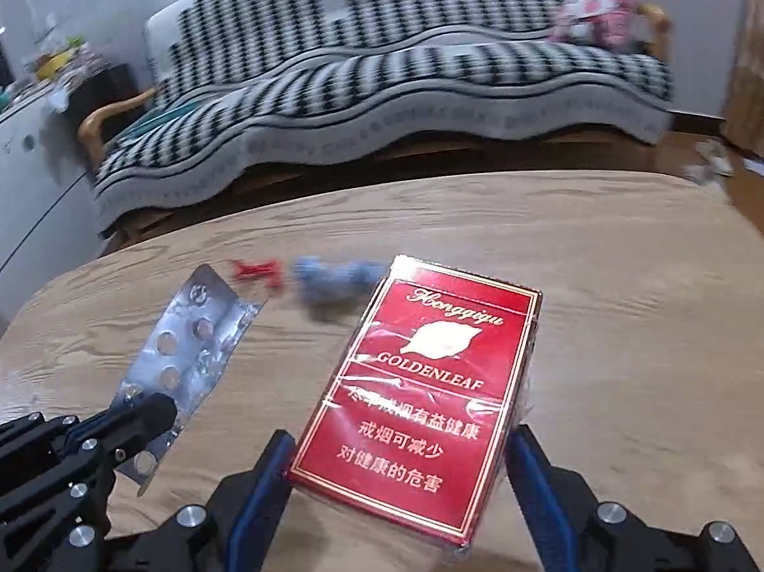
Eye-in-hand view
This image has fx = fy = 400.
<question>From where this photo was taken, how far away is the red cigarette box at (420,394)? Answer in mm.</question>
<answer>113 mm</answer>
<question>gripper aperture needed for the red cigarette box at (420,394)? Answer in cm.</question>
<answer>5.4 cm</answer>
